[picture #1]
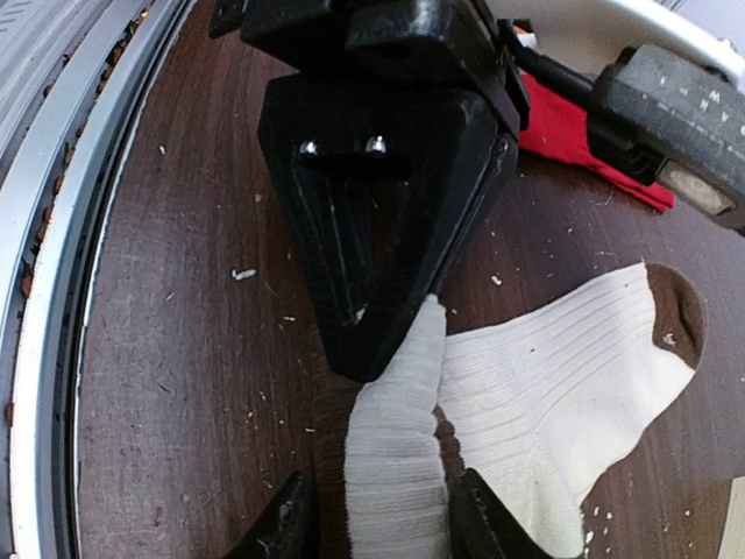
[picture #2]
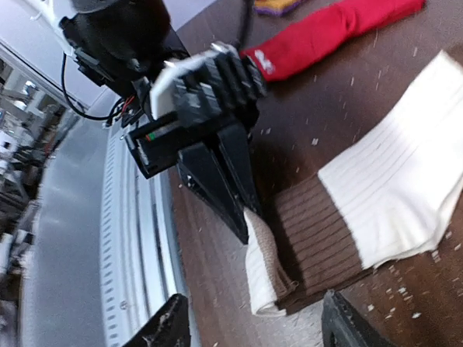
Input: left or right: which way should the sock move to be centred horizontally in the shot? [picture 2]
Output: Left
